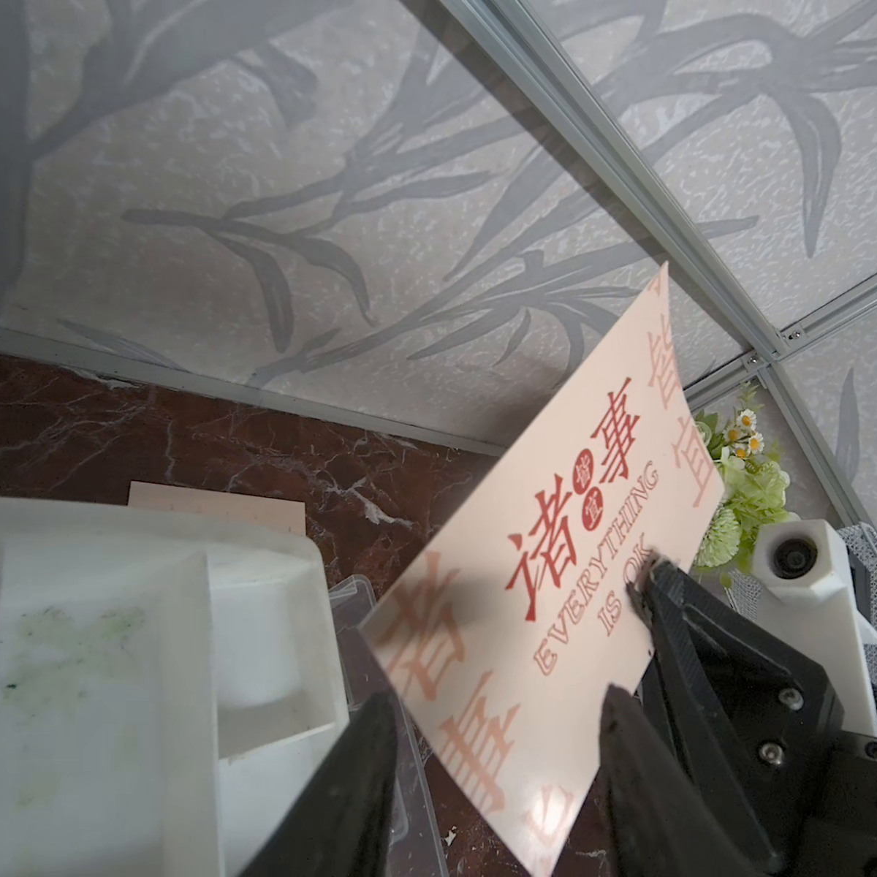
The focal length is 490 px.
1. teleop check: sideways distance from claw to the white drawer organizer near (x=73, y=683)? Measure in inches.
Left 5.5 inches.
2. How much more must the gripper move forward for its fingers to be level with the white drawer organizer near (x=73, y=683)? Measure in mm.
~47 millimetres.
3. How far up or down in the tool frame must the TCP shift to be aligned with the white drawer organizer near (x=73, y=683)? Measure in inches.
Down 2.1 inches.
